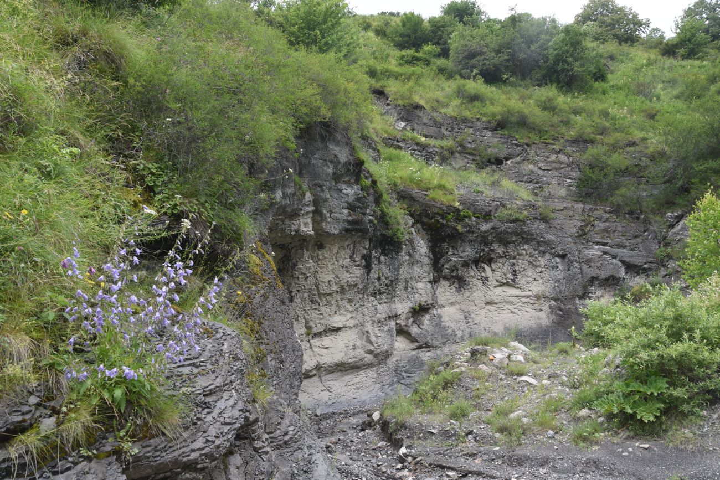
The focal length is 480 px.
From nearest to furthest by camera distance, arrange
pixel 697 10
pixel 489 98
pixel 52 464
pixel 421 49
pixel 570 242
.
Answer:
pixel 52 464 → pixel 570 242 → pixel 489 98 → pixel 421 49 → pixel 697 10

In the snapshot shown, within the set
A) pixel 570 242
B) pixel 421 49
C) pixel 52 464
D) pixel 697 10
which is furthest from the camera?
pixel 697 10

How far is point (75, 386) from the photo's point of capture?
3090 mm

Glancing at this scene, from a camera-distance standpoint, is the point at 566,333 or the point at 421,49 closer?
the point at 566,333

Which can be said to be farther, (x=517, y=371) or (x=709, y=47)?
(x=709, y=47)

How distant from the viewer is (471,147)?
21.4m

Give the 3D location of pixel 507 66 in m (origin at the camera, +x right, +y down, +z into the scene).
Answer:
(8.90, -10.49, 28.95)

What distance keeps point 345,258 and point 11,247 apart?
30.9 feet

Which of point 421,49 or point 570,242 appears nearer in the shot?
point 570,242

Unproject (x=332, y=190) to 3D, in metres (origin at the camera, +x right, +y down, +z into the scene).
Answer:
(-0.67, -1.21, 11.66)

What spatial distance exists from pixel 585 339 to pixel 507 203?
5416mm

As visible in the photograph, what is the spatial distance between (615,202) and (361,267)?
12.4 metres

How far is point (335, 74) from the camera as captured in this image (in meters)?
11.8

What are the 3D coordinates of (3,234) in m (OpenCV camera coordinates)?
(-2.47, -0.04, 3.31)

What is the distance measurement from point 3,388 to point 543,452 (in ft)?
26.0

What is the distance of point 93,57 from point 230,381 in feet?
14.8

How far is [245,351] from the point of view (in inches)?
224

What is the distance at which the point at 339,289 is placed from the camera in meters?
12.5

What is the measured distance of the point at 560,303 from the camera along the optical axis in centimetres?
1652

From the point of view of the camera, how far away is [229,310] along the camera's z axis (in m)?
5.83

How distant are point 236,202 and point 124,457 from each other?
13.5 ft

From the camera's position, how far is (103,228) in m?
4.36

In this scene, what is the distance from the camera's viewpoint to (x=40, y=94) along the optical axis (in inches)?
183
